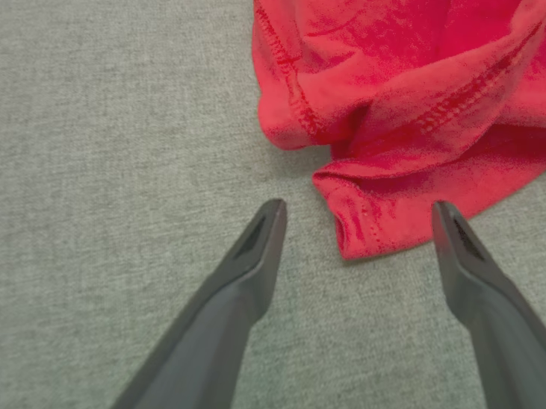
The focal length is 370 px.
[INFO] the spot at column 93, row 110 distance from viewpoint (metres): 0.15
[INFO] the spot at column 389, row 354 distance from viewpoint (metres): 0.11
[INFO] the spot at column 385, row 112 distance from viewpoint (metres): 0.10
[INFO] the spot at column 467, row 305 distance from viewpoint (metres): 0.07
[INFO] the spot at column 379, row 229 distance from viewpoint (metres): 0.12
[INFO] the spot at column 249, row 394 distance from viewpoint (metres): 0.11
